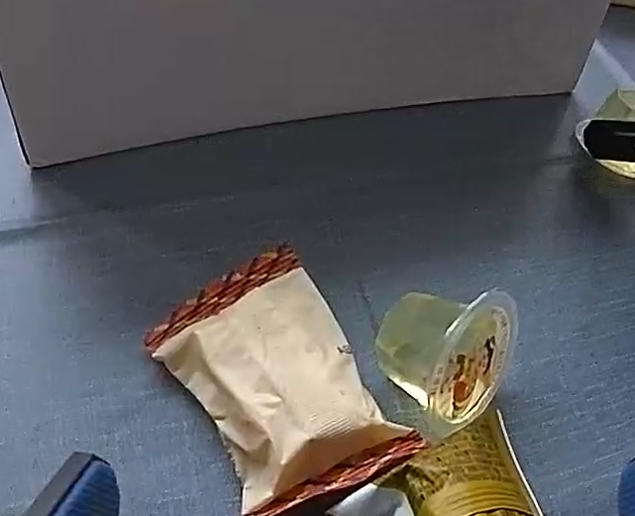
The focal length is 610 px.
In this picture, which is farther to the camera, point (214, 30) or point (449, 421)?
point (214, 30)

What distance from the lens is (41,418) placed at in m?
0.181

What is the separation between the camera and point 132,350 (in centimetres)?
20.0

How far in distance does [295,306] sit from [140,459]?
7.0cm

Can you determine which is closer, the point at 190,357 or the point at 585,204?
the point at 190,357

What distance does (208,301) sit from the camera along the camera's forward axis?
0.659 ft

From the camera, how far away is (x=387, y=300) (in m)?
0.219

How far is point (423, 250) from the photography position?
0.235 metres

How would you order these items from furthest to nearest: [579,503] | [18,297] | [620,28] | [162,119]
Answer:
[620,28] → [162,119] → [18,297] → [579,503]

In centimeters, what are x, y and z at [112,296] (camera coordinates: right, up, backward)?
(-7.5, -1.3, -21.2)

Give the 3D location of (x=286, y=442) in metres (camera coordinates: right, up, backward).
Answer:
(-0.009, -0.051, -0.163)

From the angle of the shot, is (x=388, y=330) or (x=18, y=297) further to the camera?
(x=18, y=297)

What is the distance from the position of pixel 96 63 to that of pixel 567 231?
0.208 metres

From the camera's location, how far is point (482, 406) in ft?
0.615

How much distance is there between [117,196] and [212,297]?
7.4 cm

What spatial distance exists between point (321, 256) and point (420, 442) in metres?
0.084

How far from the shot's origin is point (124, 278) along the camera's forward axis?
217 millimetres

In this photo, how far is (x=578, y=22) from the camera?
0.275 meters

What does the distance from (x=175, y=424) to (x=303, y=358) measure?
0.047 meters

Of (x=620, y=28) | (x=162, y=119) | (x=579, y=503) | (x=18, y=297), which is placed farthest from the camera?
(x=620, y=28)

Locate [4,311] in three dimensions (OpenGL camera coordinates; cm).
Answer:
(-11.7, -1.9, -20.4)

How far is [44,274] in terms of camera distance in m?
0.216

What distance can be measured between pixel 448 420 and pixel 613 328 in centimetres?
9.1
